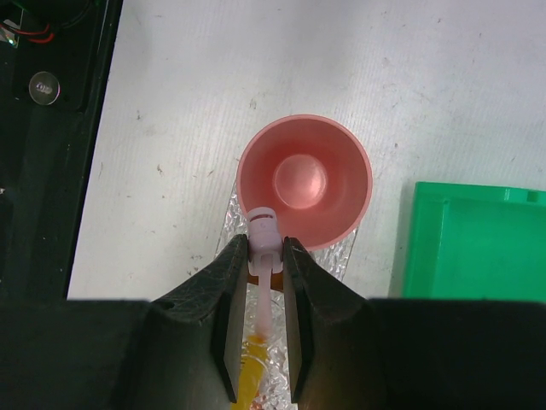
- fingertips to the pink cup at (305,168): 15.7 centimeters.
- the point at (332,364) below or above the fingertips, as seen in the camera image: Below.
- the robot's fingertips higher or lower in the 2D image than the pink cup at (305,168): Lower.
